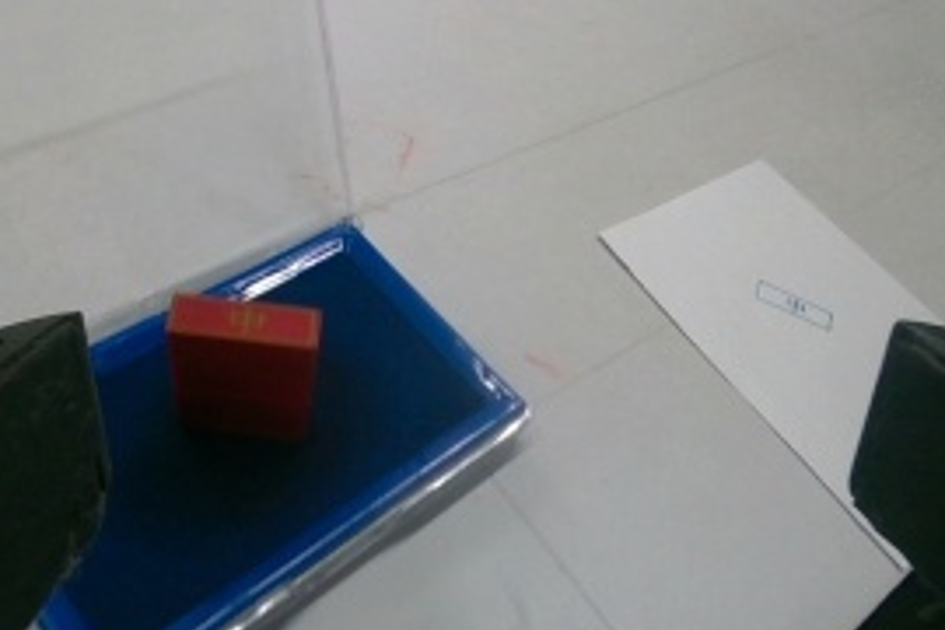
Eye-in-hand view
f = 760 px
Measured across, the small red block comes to 1.2 in.
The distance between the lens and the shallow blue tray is 8.0 in.
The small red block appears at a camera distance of 6.7 in.
